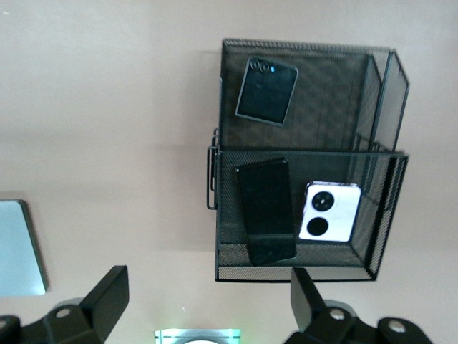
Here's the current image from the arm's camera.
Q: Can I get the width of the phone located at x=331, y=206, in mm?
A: 75 mm.
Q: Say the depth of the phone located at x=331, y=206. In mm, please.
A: 383 mm.
